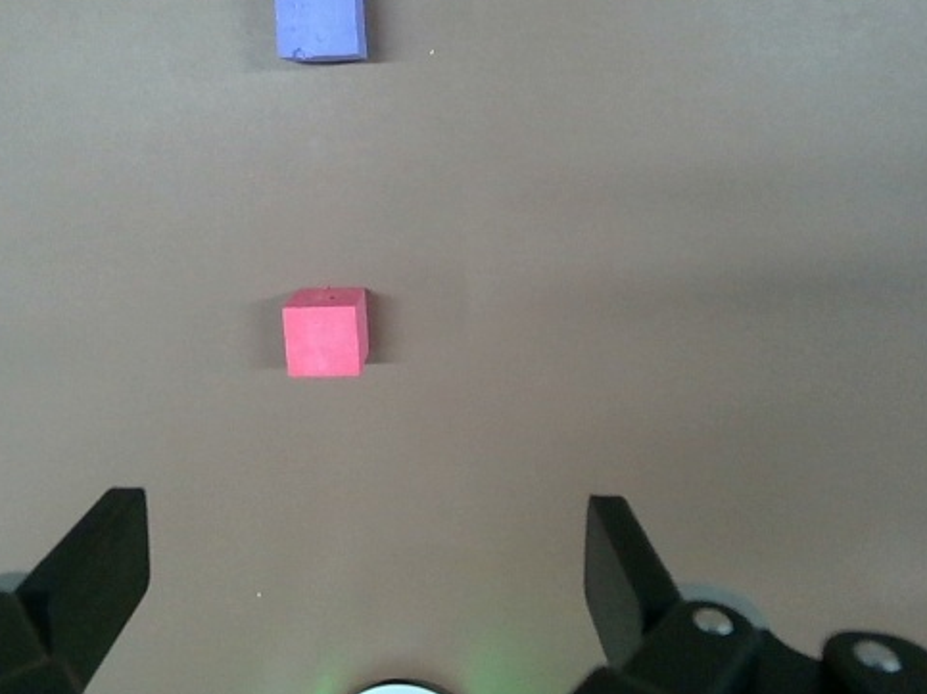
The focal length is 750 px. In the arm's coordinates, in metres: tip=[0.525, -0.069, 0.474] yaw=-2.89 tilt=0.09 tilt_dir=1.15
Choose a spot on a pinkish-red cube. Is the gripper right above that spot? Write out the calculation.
Pinkish-red cube: pixel (325, 319)
Where the gripper would land: (433, 240)
Offset right in the picture ≈ -0.085 m
Offset up in the picture ≈ -0.054 m
Picture right, in the arm's axes = (cos(yaw), sin(yaw)) = (cos(-2.89), sin(-2.89)) = (-0.969, -0.249)
Picture up, in the arm's axes = (-sin(yaw), cos(yaw)) = (0.249, -0.969)
Move = offset right × picture right + offset up × picture up = -0.085 × (-0.969, -0.249) + (-0.054) × (0.249, -0.969) = (0.069, 0.073) m
Target = tip + move = (0.525, -0.069) + (0.069, 0.073) = (0.594, 0.004) m
Distance to move = √(0.069² + 0.073²) = 0.100 m
Lined up (within 0.02 m)? 0.100 ≥ 0.02, so no
